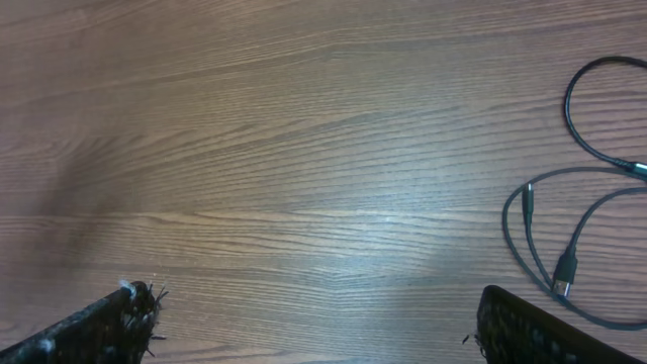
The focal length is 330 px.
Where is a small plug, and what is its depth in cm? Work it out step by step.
Position in the image: (567, 264)
Edges: (558, 294), (572, 253)
Apparent size = sqrt((572 - 558)^2 + (294 - 253)^2) = 43 px
Real size ≈ 4.3 cm
Depth = focal length * real size / apparent size = 330 * 4.3 / 43 = 33.0 cm
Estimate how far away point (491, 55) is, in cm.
38.0
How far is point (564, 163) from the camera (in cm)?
33.9
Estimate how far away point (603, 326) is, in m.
0.306
